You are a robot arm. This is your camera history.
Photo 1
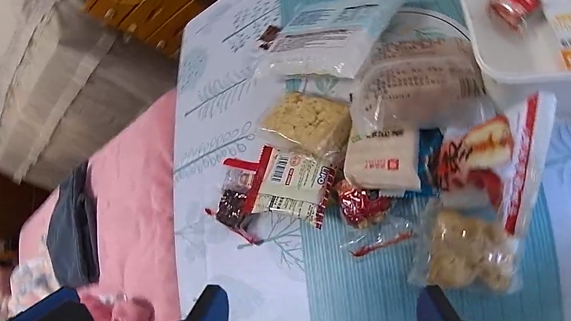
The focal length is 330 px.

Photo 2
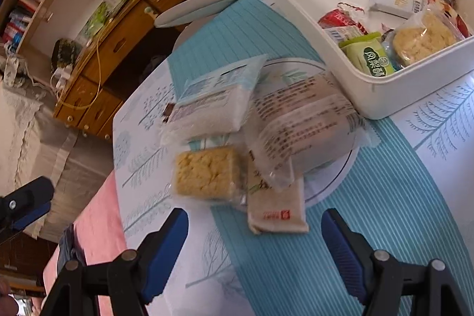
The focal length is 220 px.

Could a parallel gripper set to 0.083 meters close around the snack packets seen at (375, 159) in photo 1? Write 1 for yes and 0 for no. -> 1
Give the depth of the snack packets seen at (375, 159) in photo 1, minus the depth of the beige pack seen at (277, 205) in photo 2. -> 0.060 meters
